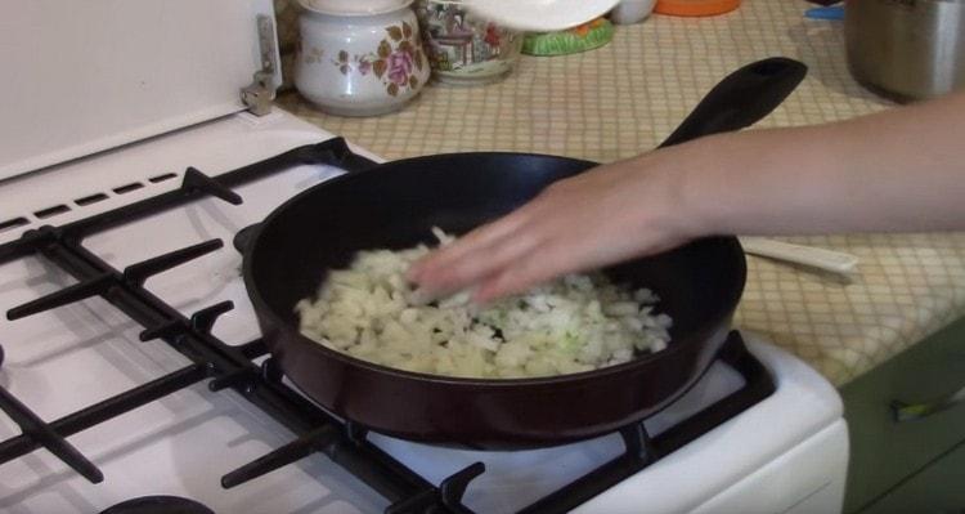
(1) From this photo, how wide is the frying pan handle located at 741,98 (centimeters)?
Solution: approx. 3.2 centimetres
(2) Tell me the distance from the camera to the frying pan handle located at 741,98. (in centimeters)
Solution: approx. 116.8 centimetres
